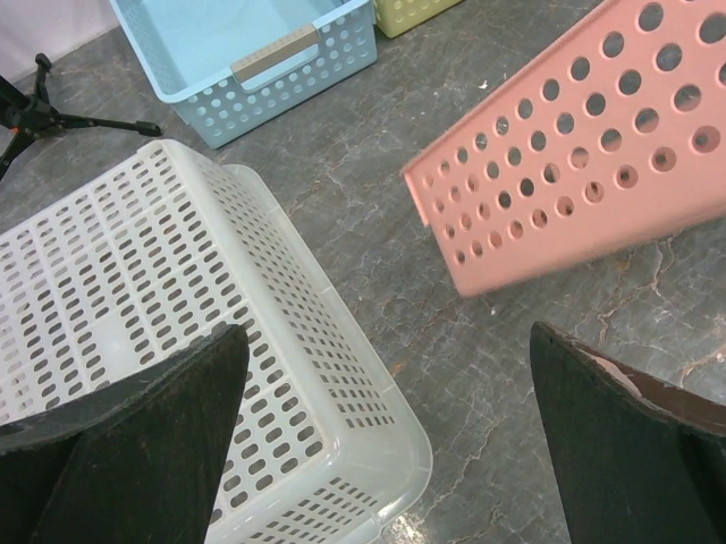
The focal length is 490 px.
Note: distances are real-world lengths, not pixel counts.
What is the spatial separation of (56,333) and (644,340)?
0.404 m

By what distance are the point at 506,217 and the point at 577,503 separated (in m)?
0.162

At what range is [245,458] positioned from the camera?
0.888ft

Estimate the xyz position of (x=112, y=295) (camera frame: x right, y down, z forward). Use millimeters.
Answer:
(-163, 15, 329)

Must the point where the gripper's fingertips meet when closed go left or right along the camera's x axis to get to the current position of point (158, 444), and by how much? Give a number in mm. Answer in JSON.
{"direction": "left", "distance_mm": 45}

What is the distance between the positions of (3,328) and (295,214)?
8.95 inches

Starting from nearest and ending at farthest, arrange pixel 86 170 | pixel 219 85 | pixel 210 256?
pixel 210 256 < pixel 219 85 < pixel 86 170

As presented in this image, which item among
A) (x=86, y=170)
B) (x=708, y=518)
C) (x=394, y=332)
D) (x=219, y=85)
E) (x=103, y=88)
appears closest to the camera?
(x=708, y=518)

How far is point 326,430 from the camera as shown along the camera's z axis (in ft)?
0.880

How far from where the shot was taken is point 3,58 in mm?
600

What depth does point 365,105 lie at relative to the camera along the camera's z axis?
1.577 feet

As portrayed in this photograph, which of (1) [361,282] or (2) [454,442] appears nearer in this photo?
(2) [454,442]

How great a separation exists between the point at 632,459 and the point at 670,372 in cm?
30.6

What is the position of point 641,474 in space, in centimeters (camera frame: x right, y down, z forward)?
(4.7, 3.4, 8.0)

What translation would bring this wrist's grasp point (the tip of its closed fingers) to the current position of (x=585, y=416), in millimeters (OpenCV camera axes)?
(41, 12, -46)

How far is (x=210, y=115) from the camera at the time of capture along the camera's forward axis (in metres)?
0.452

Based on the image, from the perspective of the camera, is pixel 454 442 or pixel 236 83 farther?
pixel 236 83

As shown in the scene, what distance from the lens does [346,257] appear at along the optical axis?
420 mm

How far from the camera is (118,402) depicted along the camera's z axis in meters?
0.089

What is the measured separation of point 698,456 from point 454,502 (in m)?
0.298

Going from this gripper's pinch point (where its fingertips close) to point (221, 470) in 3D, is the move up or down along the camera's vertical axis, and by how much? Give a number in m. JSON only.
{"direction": "down", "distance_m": 0.032}

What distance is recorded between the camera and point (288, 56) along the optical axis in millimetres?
427

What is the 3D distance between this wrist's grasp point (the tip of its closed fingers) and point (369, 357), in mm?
237

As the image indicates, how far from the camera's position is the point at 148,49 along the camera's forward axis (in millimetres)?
482

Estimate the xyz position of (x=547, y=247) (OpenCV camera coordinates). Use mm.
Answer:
(87, -11, 225)

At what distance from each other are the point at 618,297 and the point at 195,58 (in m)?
0.494

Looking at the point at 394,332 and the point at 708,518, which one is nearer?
the point at 708,518
